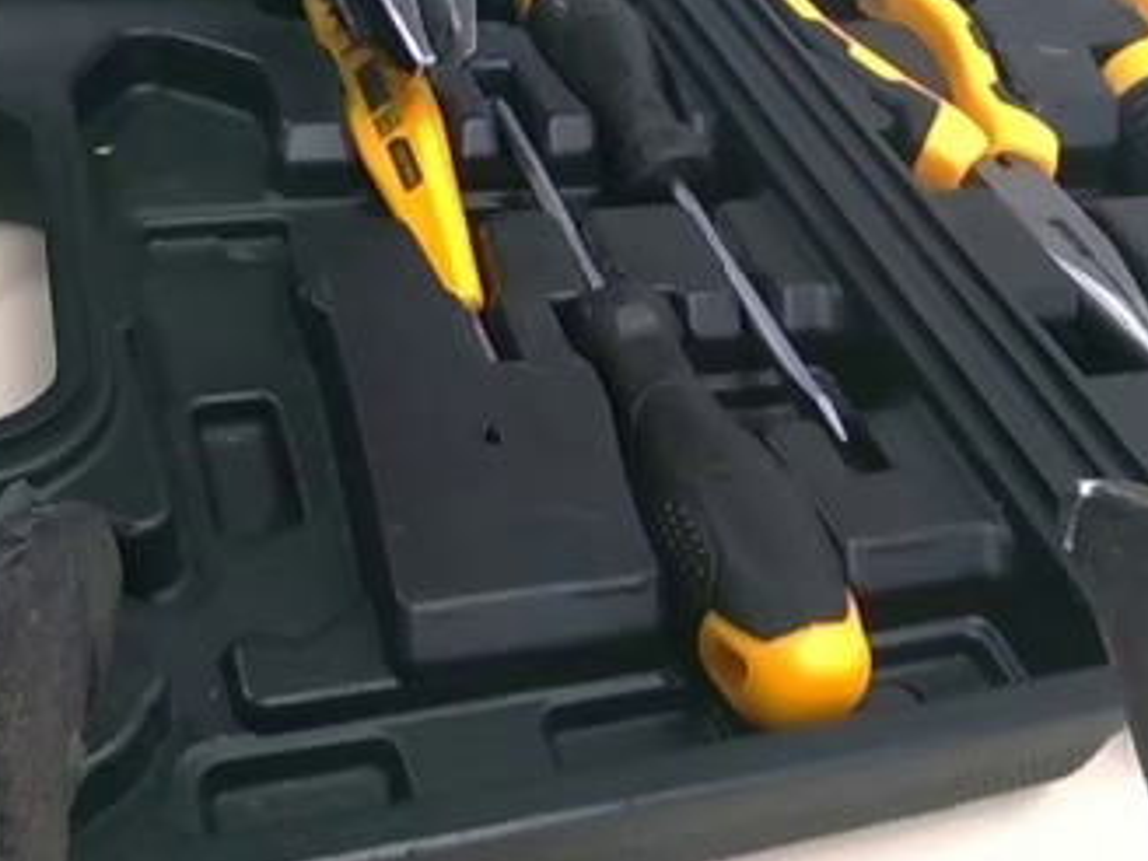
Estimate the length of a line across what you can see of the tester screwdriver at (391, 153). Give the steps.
Actual size ≈ 1.7 cm
Endpoints: (363, 164), (445, 134)
Size in the image = √((445 − 363)² + (164 − 134)²) = 87 px
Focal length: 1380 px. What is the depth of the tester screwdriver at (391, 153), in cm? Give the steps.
Distance = focal length × actual size ÷ size in the image = 1380 × 1.7 ÷ 87 = 27.0 cm
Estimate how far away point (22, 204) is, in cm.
25.9
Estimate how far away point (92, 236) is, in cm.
23.6
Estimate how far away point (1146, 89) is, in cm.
32.7
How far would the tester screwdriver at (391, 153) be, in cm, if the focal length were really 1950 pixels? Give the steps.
Distance = focal length × actual size ÷ size in the image = 1950 × 1.7 ÷ 87 = 38.1 cm
